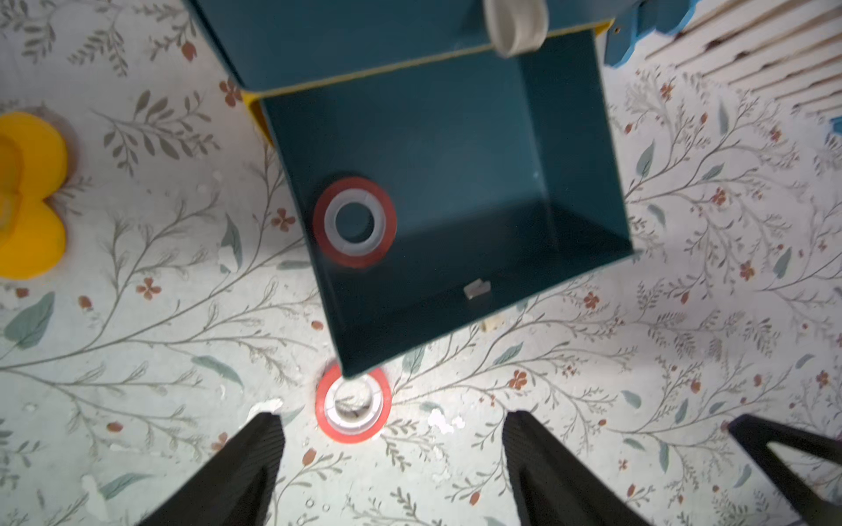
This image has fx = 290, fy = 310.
What's the z-distance of the small white handle from the camera (centimetres)? -> 8.5 cm
Shift needed to aim at the small white handle, excluding any forward motion (centimetres)? -> Right by 3.4 cm and up by 10.8 cm
